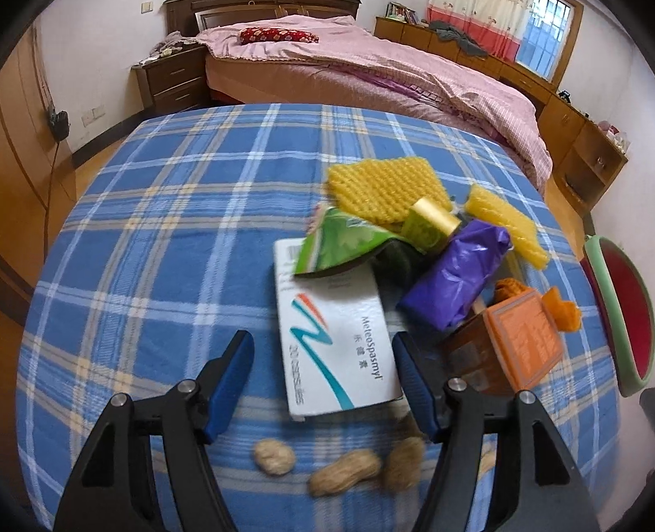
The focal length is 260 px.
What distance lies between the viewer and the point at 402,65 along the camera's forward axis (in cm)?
67.7

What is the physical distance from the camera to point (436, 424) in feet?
0.201

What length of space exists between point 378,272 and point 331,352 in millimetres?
63

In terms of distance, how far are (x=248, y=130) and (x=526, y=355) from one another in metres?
0.295

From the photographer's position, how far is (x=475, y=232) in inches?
5.16

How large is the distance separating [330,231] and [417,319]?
0.229 feet

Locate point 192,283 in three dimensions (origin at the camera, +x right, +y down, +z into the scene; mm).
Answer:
(-79, 10, 134)

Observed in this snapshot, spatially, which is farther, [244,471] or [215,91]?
[215,91]

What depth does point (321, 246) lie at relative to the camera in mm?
120

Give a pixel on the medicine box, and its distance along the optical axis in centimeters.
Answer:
(335, 331), 10.8 centimeters

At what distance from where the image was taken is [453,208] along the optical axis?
0.572 ft

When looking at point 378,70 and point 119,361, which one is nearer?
point 119,361

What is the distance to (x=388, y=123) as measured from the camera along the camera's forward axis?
0.906 feet

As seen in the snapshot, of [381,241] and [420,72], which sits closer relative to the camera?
[381,241]

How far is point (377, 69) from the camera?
27.54 inches

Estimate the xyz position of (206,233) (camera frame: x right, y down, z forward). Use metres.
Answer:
(-0.080, -0.022, 0.155)

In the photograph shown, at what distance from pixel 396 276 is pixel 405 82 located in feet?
2.811

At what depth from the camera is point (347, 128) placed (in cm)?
25.3
